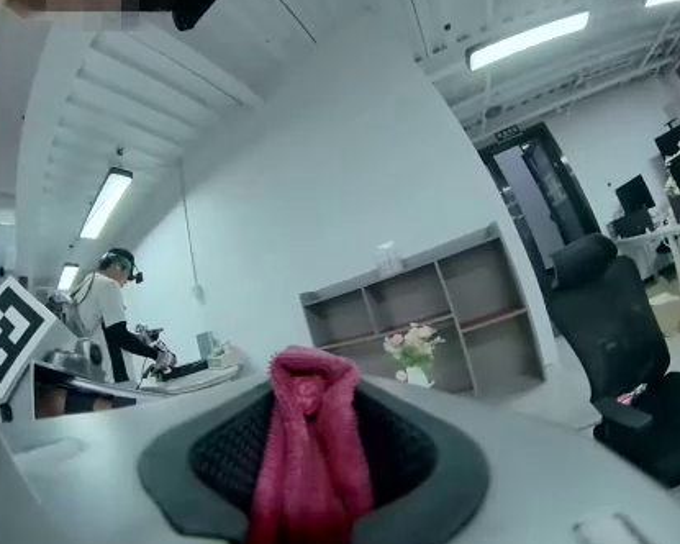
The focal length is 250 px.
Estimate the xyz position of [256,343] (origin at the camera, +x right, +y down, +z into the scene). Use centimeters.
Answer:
(-50.5, 44.4, 145.0)

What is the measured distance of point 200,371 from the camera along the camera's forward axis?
4.827 ft

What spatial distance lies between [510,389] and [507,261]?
48.0 cm

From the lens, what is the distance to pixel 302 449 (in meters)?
0.091

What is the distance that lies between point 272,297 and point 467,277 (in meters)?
1.011

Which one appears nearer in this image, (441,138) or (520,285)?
(520,285)

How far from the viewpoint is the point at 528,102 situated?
8.398 ft

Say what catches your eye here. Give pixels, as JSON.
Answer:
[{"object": "red cloth", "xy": [308, 477]}]

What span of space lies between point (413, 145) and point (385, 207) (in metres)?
0.330

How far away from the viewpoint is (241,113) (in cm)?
156.8

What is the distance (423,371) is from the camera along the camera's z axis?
34.06 inches

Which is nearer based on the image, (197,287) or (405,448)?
(405,448)

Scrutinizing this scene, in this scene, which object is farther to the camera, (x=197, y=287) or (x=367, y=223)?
(x=197, y=287)

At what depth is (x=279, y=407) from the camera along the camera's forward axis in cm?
9.8

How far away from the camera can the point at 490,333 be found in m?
0.938

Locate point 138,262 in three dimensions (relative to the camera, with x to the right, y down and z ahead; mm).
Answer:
(-2179, -65, 2202)

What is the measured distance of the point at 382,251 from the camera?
109.0 cm

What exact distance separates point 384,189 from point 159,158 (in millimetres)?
2089
